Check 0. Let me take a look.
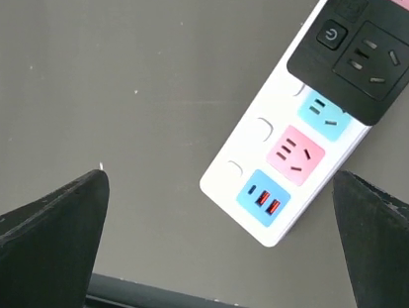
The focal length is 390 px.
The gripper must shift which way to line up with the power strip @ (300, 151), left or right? right
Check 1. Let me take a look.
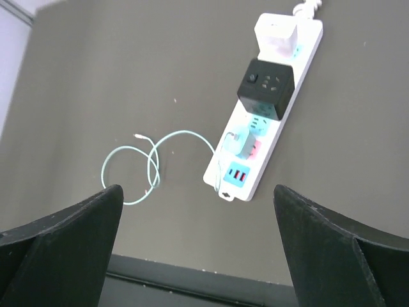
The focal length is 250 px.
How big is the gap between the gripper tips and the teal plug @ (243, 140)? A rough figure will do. 0.21 m
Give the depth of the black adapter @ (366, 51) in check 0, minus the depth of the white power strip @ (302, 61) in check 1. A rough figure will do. -0.18 m
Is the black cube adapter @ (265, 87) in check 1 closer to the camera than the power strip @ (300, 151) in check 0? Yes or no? no
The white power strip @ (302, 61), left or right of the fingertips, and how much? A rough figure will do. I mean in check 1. right by 0.15 m
